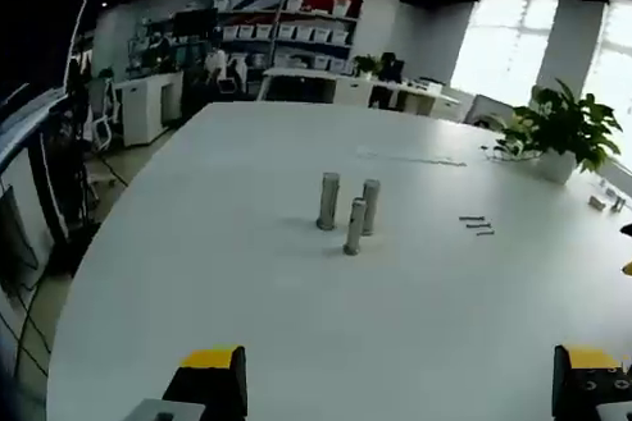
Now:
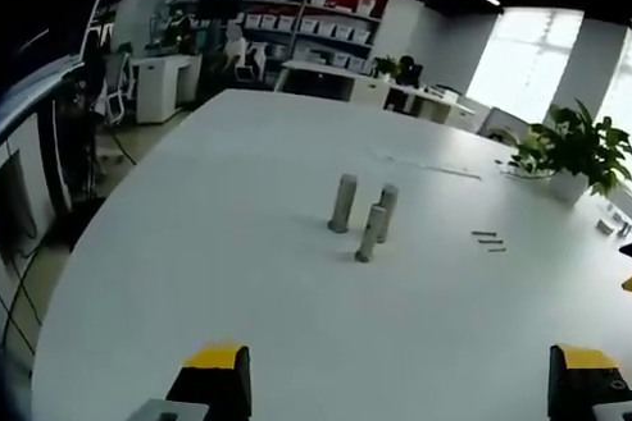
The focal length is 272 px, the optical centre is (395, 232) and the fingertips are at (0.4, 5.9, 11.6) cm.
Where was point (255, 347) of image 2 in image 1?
[250, 345]
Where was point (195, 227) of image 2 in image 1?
[188, 237]
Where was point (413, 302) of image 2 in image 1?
[401, 289]
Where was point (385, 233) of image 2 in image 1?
[371, 226]
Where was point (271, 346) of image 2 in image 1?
[266, 344]
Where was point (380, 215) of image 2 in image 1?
[361, 208]
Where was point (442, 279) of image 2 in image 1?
[430, 265]
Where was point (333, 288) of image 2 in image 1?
[323, 282]
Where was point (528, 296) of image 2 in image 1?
[519, 276]
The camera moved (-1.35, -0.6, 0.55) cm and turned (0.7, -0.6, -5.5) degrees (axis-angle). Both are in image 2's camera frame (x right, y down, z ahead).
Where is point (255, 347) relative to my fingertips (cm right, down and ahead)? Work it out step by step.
In image 1: (250, 345)
Lens distortion: too large to triangulate
Estimated depth ≈ 16.7 cm
Right of the camera ≈ -10.2 cm
Down from the camera ≈ 8.4 cm
From the fingertips = (right, down, depth) - fingertips = (-10.2, 8.4, 16.7) - (0.4, 5.9, 11.6) = (-10.6, 2.5, 5.1) cm
Is that point where the fingertips would close? no
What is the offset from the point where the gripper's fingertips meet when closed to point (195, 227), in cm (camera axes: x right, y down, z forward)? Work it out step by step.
In image 1: (188, 237)
Lens distortion: too large to triangulate
Estimated depth ≈ 23.4 cm
Right of the camera ≈ -21.4 cm
Down from the camera ≈ -0.6 cm
From the fingertips = (right, down, depth) - fingertips = (-21.4, -0.6, 23.4) - (0.4, 5.9, 11.6) = (-21.8, -6.5, 11.8) cm
Is that point where the fingertips would close? no
